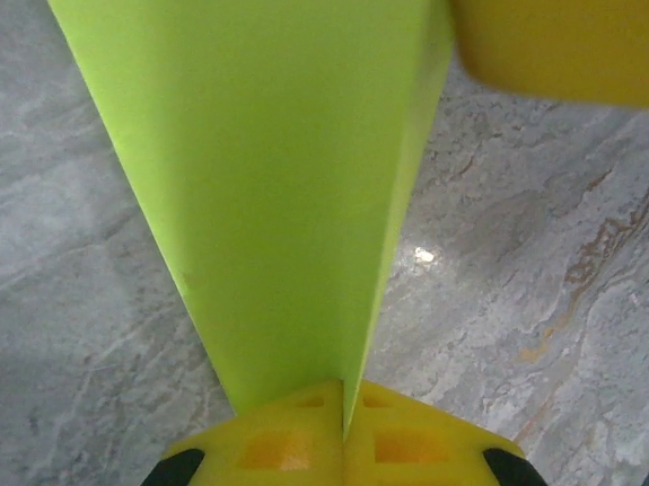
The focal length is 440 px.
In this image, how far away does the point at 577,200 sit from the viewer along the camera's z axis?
123 millimetres

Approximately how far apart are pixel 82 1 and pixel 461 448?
0.285 ft

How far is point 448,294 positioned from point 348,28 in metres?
0.064

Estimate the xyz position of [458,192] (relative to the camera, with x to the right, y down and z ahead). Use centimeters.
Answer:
(3.2, -1.2, 10.5)

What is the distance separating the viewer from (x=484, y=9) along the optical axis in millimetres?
41

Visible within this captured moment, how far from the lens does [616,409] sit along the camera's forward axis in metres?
0.141

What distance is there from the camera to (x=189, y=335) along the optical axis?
0.082 metres

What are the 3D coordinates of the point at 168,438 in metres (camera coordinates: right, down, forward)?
(-0.029, 0.036, 0.082)

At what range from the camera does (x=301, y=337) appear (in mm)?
84

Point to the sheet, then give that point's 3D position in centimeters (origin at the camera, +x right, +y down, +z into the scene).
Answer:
(274, 171), at (-0.9, -1.2, 7.7)

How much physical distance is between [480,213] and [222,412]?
0.074 metres

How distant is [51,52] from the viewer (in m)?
0.069

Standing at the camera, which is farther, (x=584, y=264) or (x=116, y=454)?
(x=584, y=264)

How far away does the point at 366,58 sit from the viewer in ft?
0.249

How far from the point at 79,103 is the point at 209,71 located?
21 mm

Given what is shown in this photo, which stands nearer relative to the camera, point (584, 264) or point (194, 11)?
point (194, 11)

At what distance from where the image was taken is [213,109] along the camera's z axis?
7.2cm
